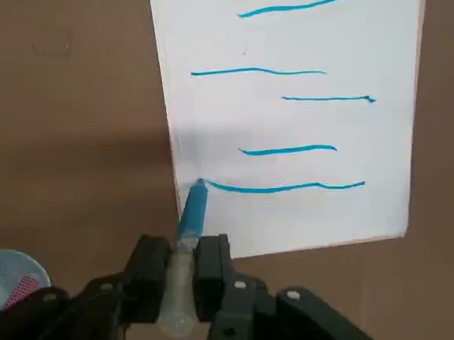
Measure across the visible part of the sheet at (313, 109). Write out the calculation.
True size ≈ 22.1 cm
Edge pixels: (166, 109), (414, 109)
Size in pixels = 414 - 166 = 248 px
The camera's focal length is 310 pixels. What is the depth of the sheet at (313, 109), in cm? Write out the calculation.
Distance = focal length * true size / size in pixels = 310 * 22.1 / 248 = 27.6 cm
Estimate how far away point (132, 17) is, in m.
0.24
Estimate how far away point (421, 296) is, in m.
0.33
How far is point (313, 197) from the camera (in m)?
0.29
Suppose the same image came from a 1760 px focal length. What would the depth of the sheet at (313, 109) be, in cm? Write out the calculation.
Distance = focal length * true size / size in pixels = 1760 * 22.1 / 248 = 156.8 cm
